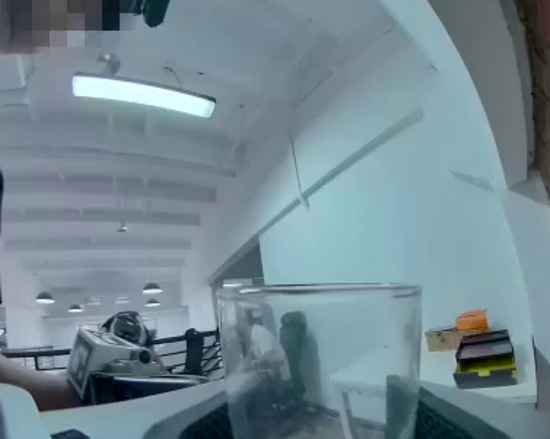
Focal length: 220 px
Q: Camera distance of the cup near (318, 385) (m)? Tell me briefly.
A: Around 0.06 m.
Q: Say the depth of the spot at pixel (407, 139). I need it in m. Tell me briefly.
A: Approximately 1.22 m.
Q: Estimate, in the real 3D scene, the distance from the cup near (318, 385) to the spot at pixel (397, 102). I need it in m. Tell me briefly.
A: I get 1.65 m.
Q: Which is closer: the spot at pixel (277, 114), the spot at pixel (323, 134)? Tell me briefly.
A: The closer one is the spot at pixel (323, 134).
